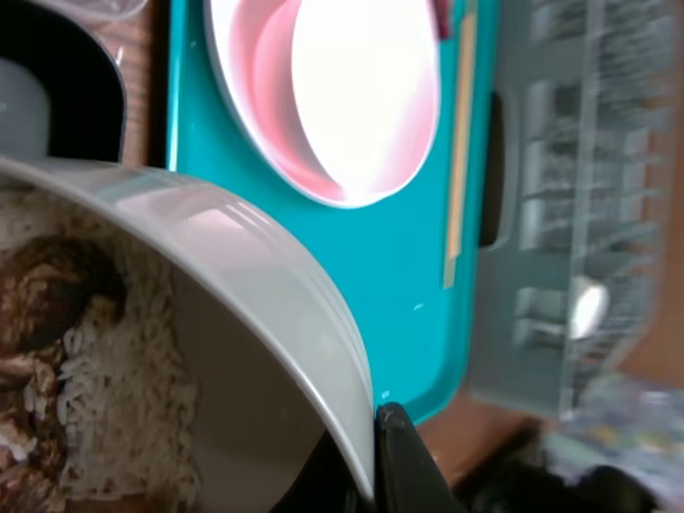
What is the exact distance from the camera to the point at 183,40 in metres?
0.216

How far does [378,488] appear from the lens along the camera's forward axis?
68 mm

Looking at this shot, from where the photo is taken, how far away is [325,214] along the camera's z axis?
0.982ft

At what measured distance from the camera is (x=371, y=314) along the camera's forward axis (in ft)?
1.132

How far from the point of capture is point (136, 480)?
125 mm

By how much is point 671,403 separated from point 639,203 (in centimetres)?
43.4

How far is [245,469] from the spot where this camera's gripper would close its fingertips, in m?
0.049

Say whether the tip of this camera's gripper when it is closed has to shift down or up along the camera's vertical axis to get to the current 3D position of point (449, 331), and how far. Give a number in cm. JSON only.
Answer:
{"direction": "down", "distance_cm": 3.8}

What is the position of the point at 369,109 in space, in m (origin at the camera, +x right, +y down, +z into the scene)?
(0.017, -0.088, 0.277)

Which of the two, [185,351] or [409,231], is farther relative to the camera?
[409,231]

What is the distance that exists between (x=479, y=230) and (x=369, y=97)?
22.8 centimetres

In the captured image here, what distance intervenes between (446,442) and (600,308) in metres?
0.201

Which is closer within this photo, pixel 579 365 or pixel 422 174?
pixel 422 174

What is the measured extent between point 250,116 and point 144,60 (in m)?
0.050

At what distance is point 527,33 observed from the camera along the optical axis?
15.97 inches

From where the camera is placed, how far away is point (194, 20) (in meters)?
0.223

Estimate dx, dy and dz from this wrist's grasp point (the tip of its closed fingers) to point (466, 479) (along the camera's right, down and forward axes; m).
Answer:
(0.135, 0.216, 0.413)

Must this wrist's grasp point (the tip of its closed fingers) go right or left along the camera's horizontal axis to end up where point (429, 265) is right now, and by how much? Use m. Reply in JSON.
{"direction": "right", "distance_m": 0.071}

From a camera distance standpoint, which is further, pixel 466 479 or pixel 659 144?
pixel 659 144

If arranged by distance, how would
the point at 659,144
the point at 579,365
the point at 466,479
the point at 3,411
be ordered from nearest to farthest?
the point at 3,411
the point at 466,479
the point at 579,365
the point at 659,144

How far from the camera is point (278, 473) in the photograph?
0.122m

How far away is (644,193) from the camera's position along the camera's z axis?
2.412 ft

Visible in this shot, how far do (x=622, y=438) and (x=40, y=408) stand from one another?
1100mm

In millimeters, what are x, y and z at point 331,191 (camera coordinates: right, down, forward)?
(-5, -36, 258)

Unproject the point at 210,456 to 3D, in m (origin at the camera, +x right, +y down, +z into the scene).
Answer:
(-0.036, 0.054, 0.128)

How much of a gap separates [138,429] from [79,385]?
0.019m

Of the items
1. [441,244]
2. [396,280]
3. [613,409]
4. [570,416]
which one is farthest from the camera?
[613,409]
